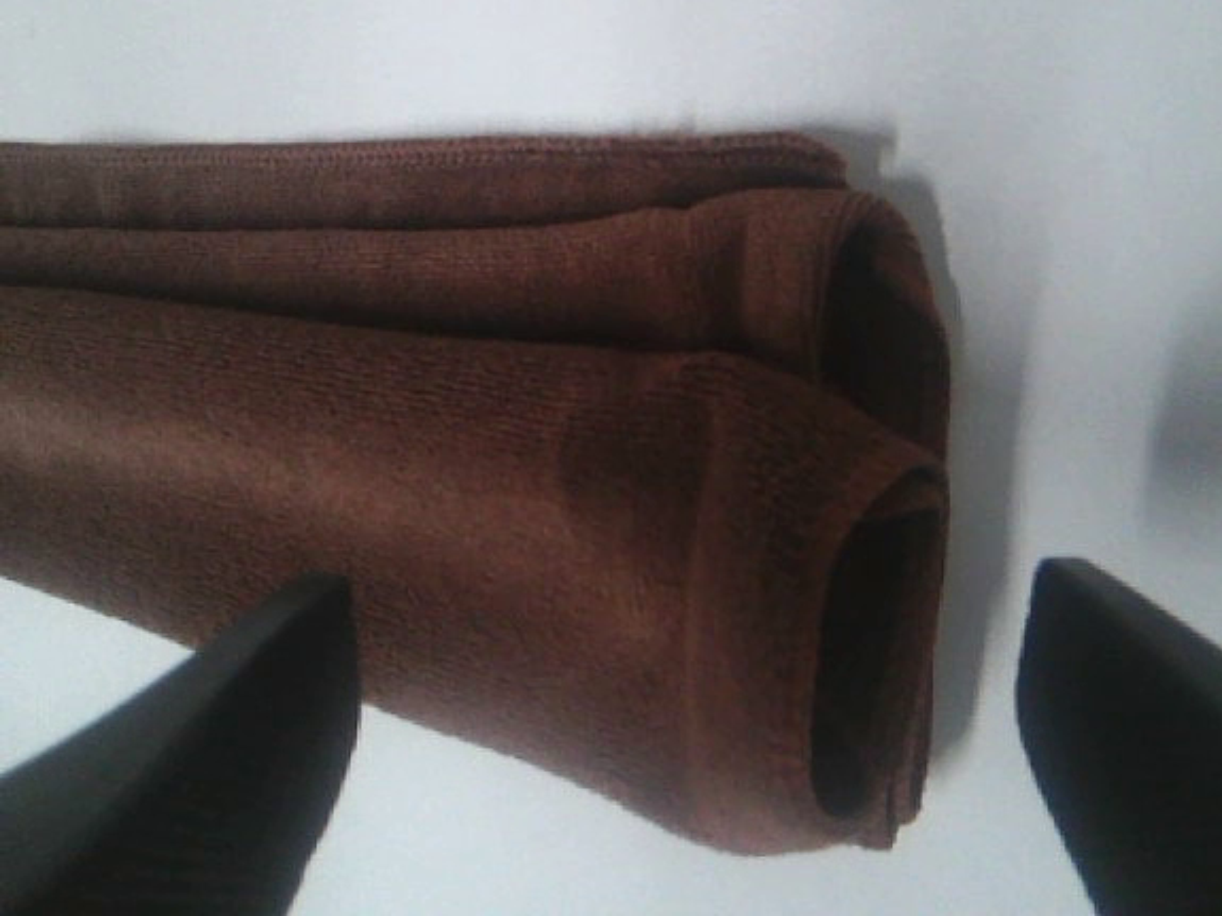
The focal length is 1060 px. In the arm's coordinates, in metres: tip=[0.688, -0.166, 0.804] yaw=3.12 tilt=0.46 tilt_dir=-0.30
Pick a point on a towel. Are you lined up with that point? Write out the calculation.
Towel: pixel (219, 415)
Going straight down, the gripper lands at: (707, 617)
Gap right in the picture: about -0.089 m
Gap up in the picture: about 0.010 m
Picture right, in the arm's axes = (cos(yaw), sin(yaw)) = (cos(3.12), sin(3.12)) = (-1.000, 0.022)
Picture up, in the arm's axes = (-sin(yaw), cos(yaw)) = (-0.022, -1.000)
Move = gap right * picture right + gap up * picture up = -0.089 * (-1.000, 0.022) + 0.010 * (-0.022, -1.000) = (0.089, -0.012) m
Target = tip + move = (0.688, -0.166) + (0.089, -0.012) = (0.777, -0.178) m
Length of the move = sqrt(0.089^2 + (-0.012)^2) = 0.090 m
Lined up (within 0.02 m)? 0.090 >= 0.02, so no
